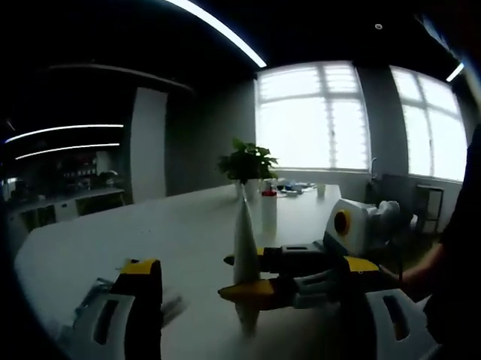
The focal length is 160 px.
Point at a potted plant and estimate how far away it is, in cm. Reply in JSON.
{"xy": [247, 167], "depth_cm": 90.0}
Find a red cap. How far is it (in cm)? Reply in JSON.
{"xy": [269, 193], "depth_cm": 45.5}
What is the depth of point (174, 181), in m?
3.51
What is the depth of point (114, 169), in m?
3.60
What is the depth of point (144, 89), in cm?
203.5
